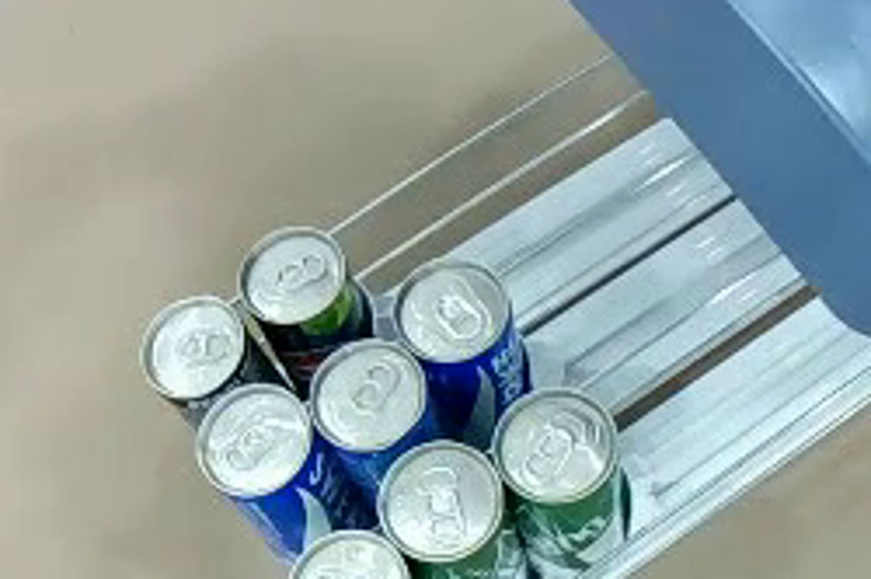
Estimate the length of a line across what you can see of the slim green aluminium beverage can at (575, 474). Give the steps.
Physical size ≈ 4.4 cm
Edges: (515, 495), (617, 460)
Size in pixels = √((617 − 515)² + (495 − 460)²) = 108 px
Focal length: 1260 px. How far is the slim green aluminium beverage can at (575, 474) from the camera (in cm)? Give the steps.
Distance = focal length × physical size / size in pixels = 1260 × 4.4 / 108 = 51.3 cm
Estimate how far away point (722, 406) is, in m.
0.664
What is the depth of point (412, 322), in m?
0.542
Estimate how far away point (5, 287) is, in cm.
72.5
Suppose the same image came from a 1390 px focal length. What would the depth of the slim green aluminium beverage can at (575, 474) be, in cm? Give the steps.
Distance = focal length × physical size / size in pixels = 1390 × 4.4 / 108 = 56.6 cm
